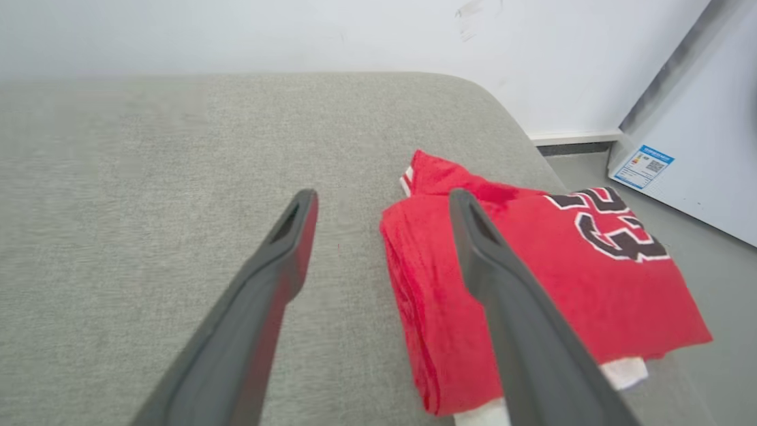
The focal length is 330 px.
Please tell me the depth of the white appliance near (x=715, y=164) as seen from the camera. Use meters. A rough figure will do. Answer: About 0.68 m
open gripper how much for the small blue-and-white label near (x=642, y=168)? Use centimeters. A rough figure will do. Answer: About 10 cm
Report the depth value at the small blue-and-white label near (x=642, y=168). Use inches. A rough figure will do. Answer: About 30 in
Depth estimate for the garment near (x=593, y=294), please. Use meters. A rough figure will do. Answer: About 0.20 m
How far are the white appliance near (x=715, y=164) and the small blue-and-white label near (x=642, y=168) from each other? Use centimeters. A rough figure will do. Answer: About 13 cm
